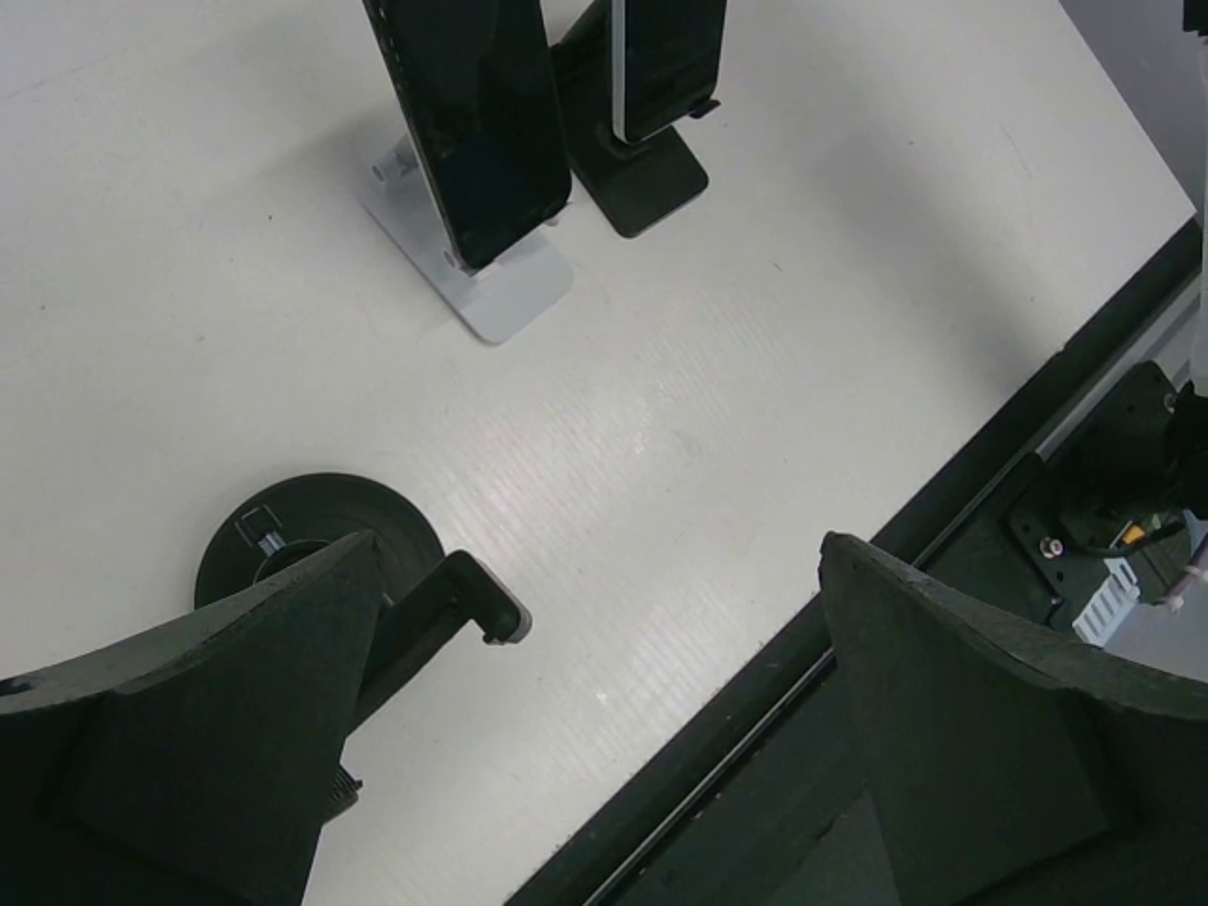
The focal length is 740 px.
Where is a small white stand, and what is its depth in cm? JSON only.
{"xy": [497, 301], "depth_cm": 39.7}
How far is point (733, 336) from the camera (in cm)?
44.5
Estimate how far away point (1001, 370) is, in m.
0.509
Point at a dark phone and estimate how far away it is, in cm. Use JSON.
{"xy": [467, 61], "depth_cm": 28.4}
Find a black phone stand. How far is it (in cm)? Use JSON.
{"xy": [638, 184], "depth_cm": 43.4}
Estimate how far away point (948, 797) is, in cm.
9.3
